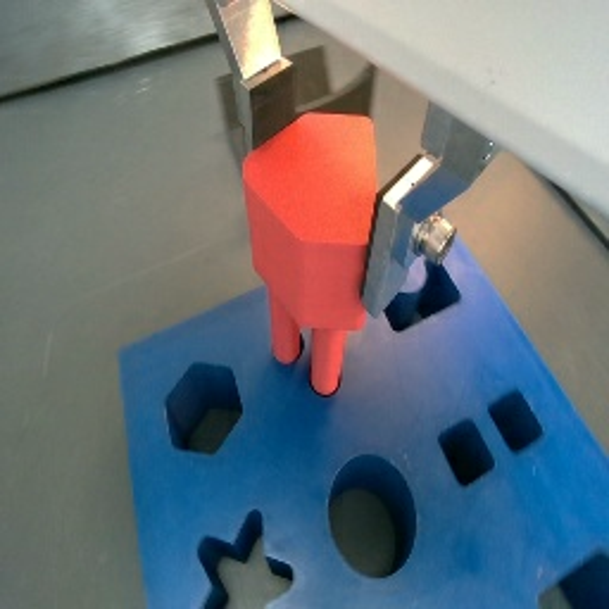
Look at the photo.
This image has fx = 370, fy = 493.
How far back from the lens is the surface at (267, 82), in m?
That's 0.137 meters.
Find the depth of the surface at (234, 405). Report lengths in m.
Roughly 0.247 meters from the viewpoint.
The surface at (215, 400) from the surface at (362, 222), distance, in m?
About 0.156 meters, straight-line.
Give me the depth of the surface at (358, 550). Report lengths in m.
I'd say 0.216 meters.
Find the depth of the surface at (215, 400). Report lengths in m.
Maybe 0.246 meters.
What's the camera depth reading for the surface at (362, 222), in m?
The depth is 0.130 meters.
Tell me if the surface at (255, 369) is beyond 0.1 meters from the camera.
yes
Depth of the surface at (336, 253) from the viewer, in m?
Roughly 0.128 meters.
